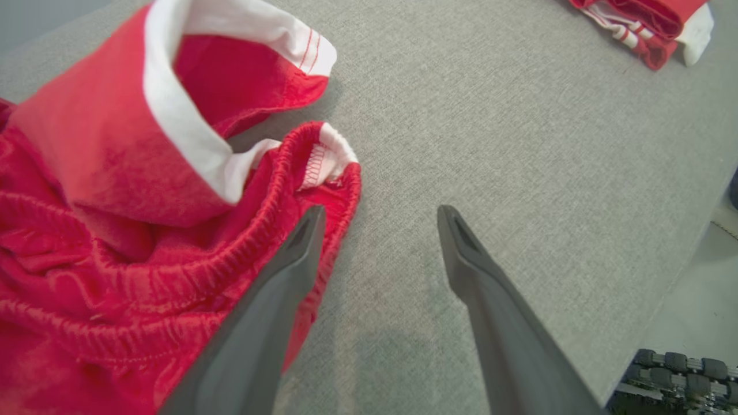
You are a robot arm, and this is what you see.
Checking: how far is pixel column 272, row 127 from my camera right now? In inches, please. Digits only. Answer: 6
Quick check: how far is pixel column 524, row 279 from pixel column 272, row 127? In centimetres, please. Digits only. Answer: 16
